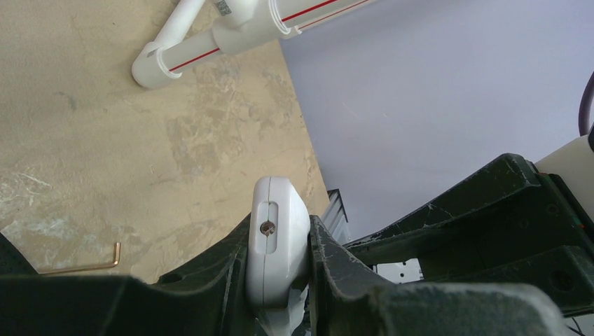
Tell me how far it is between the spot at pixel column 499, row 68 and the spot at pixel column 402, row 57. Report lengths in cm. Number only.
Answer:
18.6
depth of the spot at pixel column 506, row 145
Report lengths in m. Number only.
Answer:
0.627
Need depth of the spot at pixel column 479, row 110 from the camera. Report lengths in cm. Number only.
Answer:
61.8
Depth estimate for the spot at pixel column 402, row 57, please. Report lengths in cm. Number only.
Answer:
63.2
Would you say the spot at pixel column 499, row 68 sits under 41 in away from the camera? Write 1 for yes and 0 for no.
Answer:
1
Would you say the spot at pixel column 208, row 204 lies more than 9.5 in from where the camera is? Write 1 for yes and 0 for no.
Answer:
1
